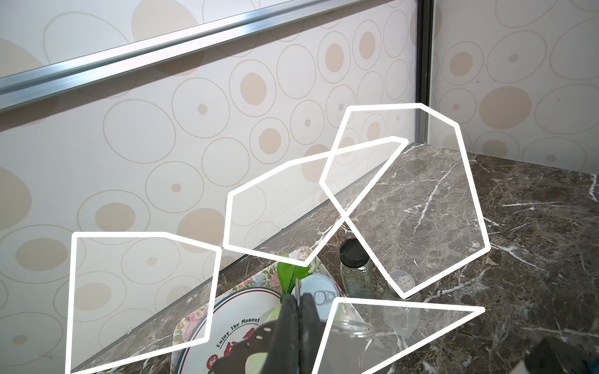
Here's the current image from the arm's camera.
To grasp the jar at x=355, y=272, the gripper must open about 1.8 in.
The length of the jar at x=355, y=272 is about 4.3 in.
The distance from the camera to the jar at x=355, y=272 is 12.0 in.
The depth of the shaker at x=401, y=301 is 10.3 in.
